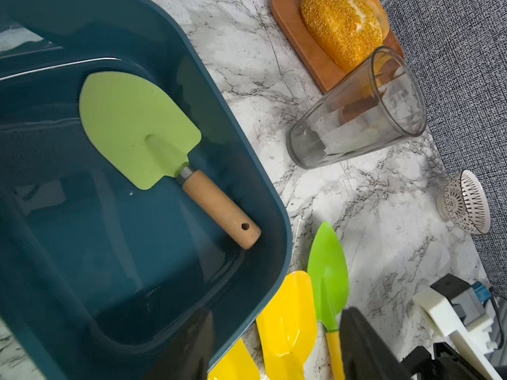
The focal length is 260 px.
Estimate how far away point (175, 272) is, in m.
0.21
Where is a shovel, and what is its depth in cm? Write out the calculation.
Location: (136, 125)
Edges: (87, 77), (253, 243)
Size in the image = sqrt((253 - 87)^2 + (243 - 77)^2) = 235 px
True size ≈ 18.5 cm
Distance from the camera = focal length * true size / size in the image = 260 * 18.5 / 235 = 20.5 cm
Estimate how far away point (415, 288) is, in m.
0.39
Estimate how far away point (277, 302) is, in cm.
24.3
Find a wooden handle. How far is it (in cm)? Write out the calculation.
Location: (199, 187)
Edges: (189, 176), (255, 242)
Size in the image = sqrt((255 - 189)^2 + (242 - 176)^2) = 93 px
True size ≈ 7.7 cm
Distance from the camera = focal length * true size / size in the image = 260 * 7.7 / 93 = 21.5 cm
